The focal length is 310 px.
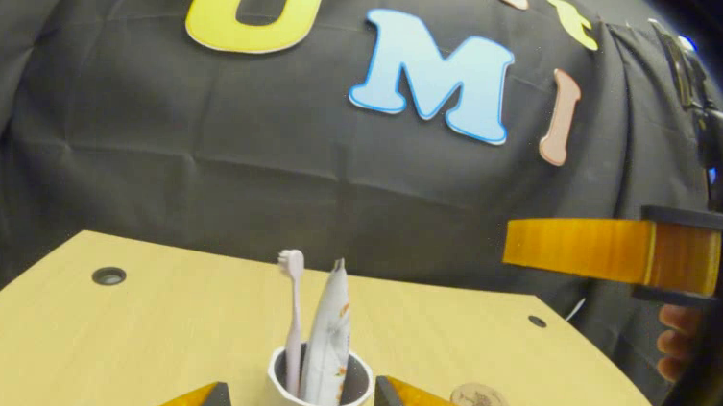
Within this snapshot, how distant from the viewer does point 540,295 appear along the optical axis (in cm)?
81.6

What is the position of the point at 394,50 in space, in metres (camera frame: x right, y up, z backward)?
(0.088, 0.380, -0.599)

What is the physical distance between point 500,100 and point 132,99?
826 millimetres

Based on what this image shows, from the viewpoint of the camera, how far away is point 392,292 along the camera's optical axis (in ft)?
1.937

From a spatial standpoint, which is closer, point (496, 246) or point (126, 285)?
point (126, 285)

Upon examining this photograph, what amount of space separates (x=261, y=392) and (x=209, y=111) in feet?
1.880

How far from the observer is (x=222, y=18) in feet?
1.664

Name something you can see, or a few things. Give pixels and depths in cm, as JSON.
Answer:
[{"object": "desktop", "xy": [65, 345], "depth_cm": 18.8}, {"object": "tan coaster", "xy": [480, 401], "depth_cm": 30.3}, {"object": "white toothpaste tube", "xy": [328, 339], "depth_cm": 18.8}]

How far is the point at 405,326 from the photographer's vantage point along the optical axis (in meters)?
0.466

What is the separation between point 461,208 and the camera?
698 mm

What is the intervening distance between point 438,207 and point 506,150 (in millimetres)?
243

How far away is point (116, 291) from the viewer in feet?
1.087

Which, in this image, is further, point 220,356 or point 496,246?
point 496,246

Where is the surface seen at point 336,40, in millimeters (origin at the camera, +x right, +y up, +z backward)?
(-32, 406, -588)

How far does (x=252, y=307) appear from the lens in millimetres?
415

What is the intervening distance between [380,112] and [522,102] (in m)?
0.373

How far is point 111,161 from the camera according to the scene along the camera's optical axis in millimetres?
506

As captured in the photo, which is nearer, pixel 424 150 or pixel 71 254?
pixel 71 254
